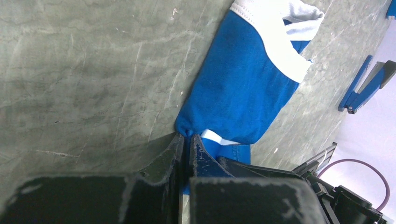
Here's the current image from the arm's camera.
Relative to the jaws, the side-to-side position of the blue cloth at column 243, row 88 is 4 cm right.
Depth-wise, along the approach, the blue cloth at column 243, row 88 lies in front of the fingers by 3 cm.
